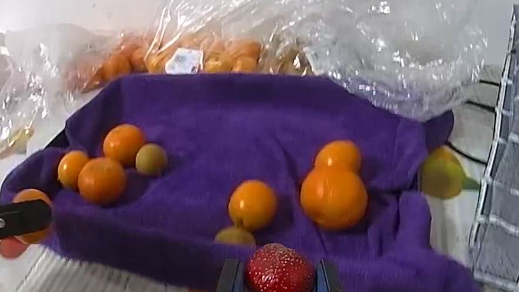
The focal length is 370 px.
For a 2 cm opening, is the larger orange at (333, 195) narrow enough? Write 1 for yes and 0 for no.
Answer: 0
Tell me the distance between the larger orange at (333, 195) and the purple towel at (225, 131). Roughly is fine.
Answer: 16 cm
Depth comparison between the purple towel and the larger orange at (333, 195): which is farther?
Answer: The purple towel
